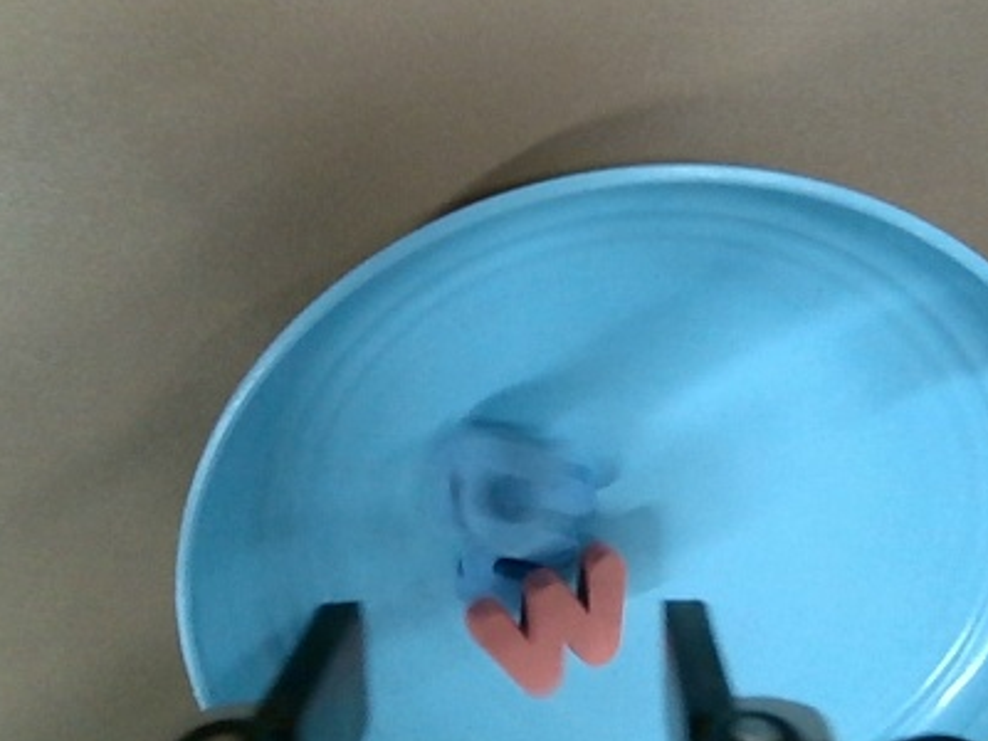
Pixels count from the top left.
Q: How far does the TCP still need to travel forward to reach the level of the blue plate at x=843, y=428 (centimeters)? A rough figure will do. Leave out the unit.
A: 5
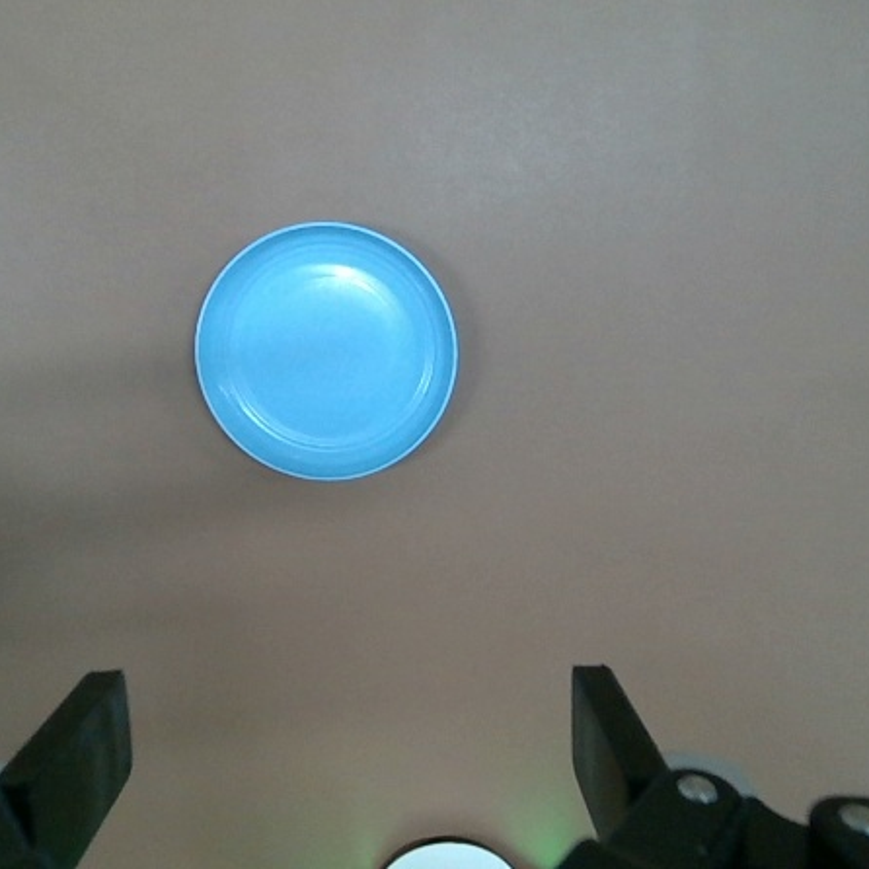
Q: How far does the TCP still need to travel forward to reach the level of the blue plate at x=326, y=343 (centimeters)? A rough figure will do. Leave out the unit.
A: 43
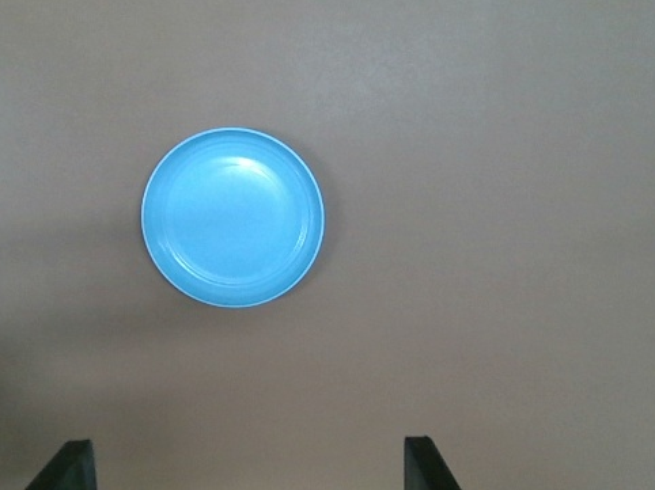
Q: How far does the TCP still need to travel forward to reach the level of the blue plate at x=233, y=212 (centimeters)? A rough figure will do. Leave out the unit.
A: 43
